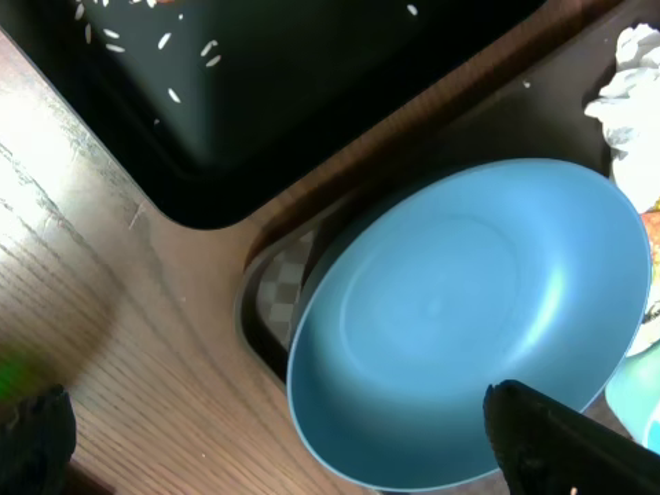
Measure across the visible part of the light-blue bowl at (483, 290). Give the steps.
Real size ≈ 19.7 cm
Edge pixels: (297, 427), (638, 219)
Size in pixels = sqrt((638 - 297)^2 + (427 - 219)^2) = 399 px
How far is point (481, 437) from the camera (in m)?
0.284
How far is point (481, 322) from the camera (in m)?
0.281
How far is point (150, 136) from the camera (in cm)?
19.6
